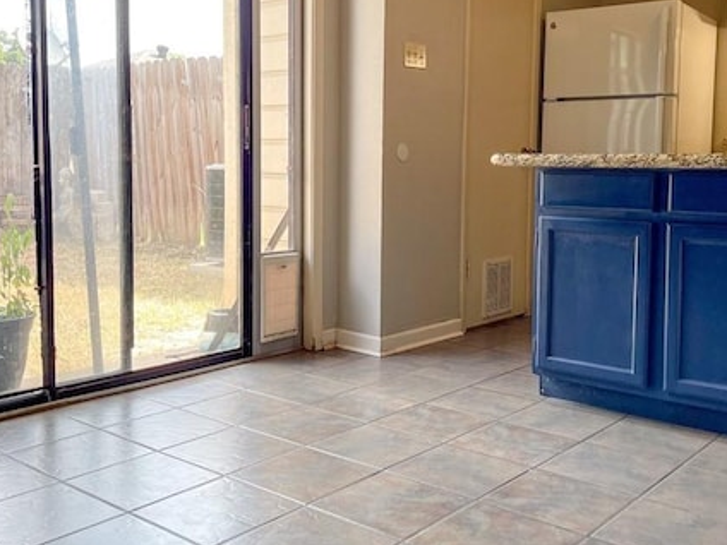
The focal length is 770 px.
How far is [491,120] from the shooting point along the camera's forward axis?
4.22 metres

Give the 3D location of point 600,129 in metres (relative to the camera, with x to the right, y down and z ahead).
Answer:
(1.34, -0.81, 4.27)

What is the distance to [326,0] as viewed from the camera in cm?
355

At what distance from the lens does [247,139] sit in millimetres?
3419

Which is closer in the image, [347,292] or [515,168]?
[347,292]

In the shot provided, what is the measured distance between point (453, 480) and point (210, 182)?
177cm

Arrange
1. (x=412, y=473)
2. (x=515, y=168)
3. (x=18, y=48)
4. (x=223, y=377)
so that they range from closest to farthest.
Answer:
(x=412, y=473), (x=18, y=48), (x=223, y=377), (x=515, y=168)

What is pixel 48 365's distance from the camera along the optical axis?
2855 mm

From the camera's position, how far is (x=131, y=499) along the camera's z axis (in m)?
2.05

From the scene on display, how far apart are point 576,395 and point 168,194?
1.81 metres

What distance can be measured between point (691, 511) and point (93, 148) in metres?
2.35

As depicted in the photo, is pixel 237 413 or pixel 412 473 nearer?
pixel 412 473

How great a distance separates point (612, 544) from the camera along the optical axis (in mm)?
1810

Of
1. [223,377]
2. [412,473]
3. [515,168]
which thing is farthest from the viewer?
[515,168]

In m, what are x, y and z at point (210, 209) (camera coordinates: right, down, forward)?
(-0.67, -0.28, 3.35)

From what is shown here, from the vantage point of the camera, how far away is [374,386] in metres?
3.11

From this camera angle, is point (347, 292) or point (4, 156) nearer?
point (4, 156)

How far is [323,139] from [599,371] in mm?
1673

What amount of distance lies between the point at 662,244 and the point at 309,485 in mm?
1408

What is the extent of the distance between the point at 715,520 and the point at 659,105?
268 cm

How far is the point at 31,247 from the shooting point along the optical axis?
277 centimetres

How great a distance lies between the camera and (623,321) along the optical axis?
8.83 feet

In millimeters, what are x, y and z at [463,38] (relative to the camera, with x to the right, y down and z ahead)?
(521, -1215, 3897)
